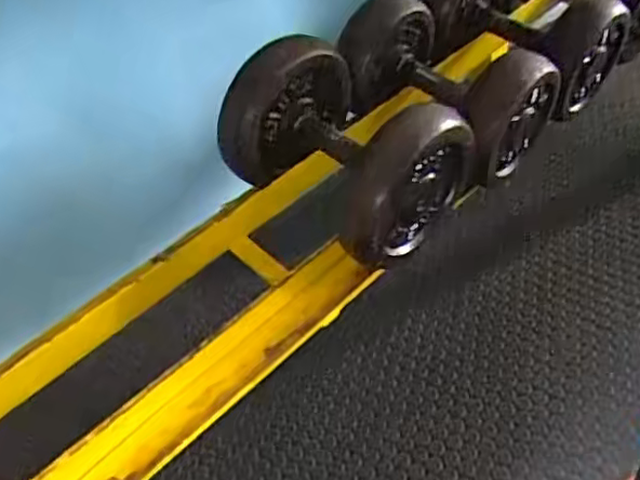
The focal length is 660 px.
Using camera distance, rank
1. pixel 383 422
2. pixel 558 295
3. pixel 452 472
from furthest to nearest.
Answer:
pixel 558 295 > pixel 383 422 > pixel 452 472

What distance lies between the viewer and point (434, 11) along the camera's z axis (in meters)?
0.813

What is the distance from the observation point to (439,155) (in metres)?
0.651

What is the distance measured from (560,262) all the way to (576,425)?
268 millimetres

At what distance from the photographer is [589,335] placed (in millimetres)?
868

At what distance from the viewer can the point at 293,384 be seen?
91.0 cm

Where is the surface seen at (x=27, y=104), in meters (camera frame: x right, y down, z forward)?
(-0.348, -0.161, 0.789)

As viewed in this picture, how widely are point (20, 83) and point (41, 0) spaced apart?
0.138 meters

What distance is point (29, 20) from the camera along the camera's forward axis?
0.677 meters

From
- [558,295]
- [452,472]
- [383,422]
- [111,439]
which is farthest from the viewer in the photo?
[558,295]

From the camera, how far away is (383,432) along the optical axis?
82.9 centimetres

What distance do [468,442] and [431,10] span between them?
0.535 m

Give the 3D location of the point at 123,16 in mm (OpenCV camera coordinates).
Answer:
(-204, -232, 688)

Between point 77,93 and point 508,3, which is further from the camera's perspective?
point 508,3

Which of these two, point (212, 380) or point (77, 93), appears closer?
point (212, 380)

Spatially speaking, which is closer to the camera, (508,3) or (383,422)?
(383,422)

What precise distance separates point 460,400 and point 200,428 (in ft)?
1.193

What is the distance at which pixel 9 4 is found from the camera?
2.156ft

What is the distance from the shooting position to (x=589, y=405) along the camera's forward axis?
0.792 m

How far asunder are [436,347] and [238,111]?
1.444ft

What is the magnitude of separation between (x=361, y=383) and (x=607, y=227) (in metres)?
0.448

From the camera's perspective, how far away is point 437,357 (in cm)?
90.1

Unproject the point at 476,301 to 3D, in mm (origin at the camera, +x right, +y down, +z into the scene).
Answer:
(227, 89, 949)
